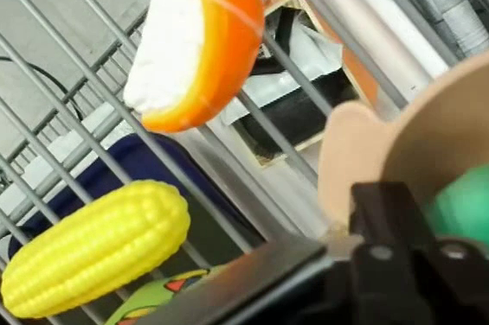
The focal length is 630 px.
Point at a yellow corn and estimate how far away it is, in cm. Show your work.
Pixel: (108, 244)
Opposite edges: (73, 213), (114, 289)
Apparent span = √((114 - 73)² + (289 - 213)²) = 86 px
Physical span ≈ 3.0 cm
Distance = focal length × physical span / apparent span = 630 × 3.0 / 86 = 22.0 cm
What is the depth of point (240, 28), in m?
0.18
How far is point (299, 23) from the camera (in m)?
0.55
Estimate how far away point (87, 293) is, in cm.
22.6
